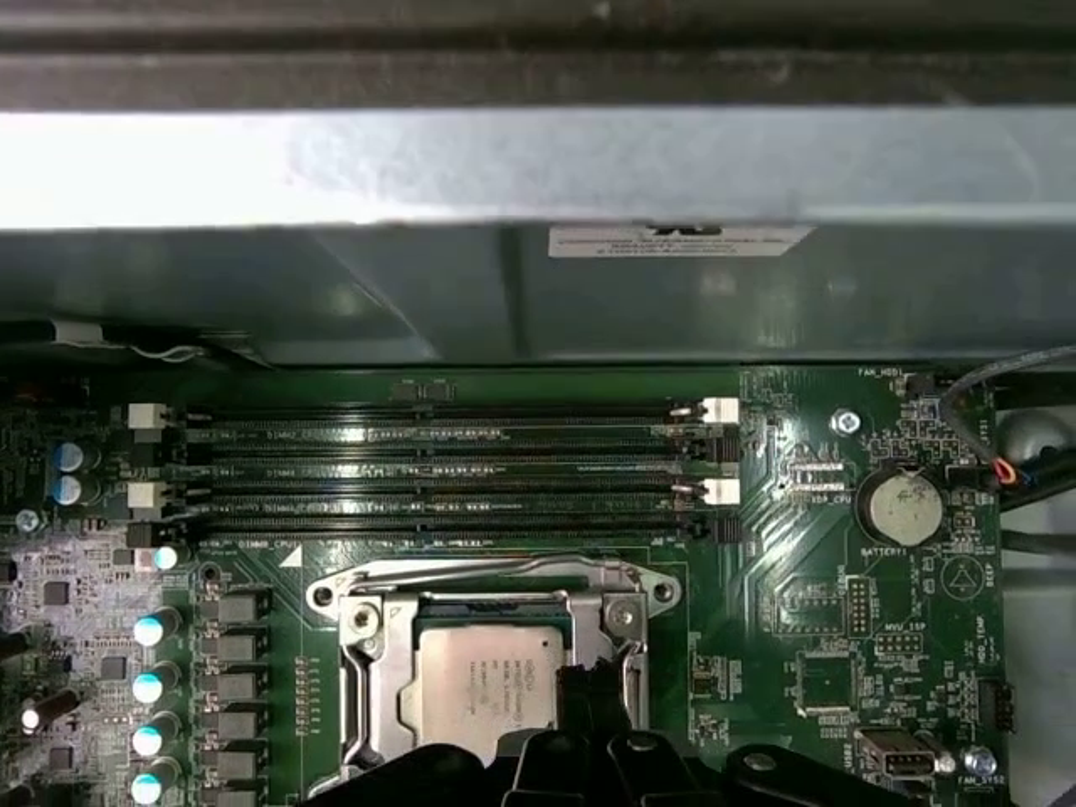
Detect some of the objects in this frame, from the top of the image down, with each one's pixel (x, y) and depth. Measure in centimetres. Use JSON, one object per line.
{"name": "silver screw", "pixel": [844, 422], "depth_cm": 18.6}
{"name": "black cable", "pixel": [986, 453], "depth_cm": 16.8}
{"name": "cylindrical capacitor", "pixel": [69, 458], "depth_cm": 17.7}
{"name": "cylindrical capacitor", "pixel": [68, 490], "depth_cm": 17.6}
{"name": "black RAM slot", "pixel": [436, 505], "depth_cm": 18.4}
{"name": "silver screw", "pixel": [27, 522], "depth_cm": 18.2}
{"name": "black cable", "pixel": [1034, 543], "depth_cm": 20.0}
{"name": "green computer motherboard", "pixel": [826, 548], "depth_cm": 18.6}
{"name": "cylindrical capacitor", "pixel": [168, 557], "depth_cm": 17.6}
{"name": "silver screw", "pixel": [621, 614], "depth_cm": 17.9}
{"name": "silver screw", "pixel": [365, 617], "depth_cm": 17.9}
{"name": "cylindrical capacitor", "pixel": [162, 624], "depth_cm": 17.6}
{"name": "cylindrical capacitor", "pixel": [152, 685], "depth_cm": 17.4}
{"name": "cylindrical capacitor", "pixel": [36, 717], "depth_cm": 17.0}
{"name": "cylindrical capacitor", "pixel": [162, 728], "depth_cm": 17.6}
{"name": "silver screw", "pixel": [979, 762], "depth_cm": 18.1}
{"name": "silver screw", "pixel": [759, 762], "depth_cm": 9.9}

